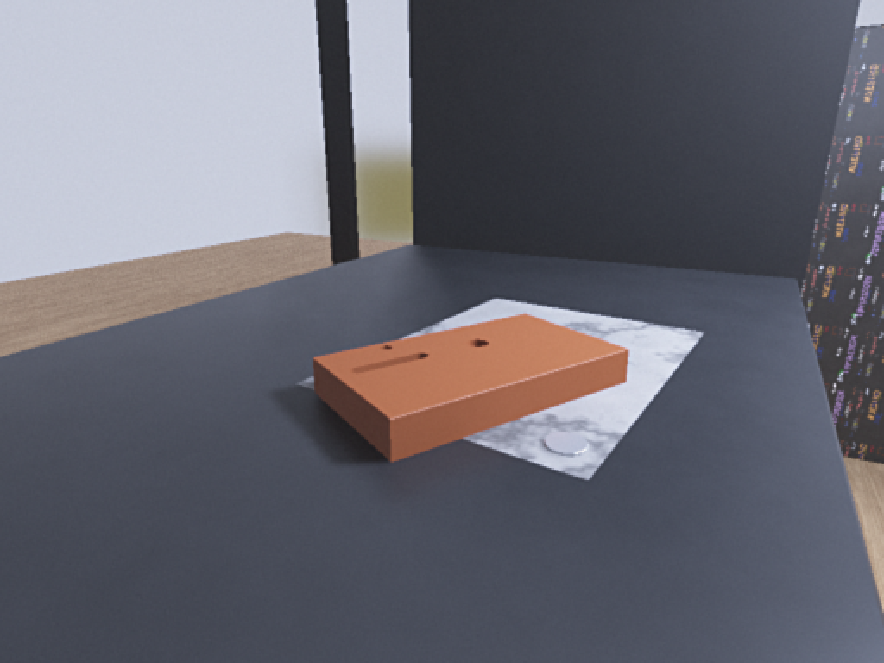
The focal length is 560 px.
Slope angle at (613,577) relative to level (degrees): 0
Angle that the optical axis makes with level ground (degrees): 18
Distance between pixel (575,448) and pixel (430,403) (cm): 7.9
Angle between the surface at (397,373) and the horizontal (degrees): 4
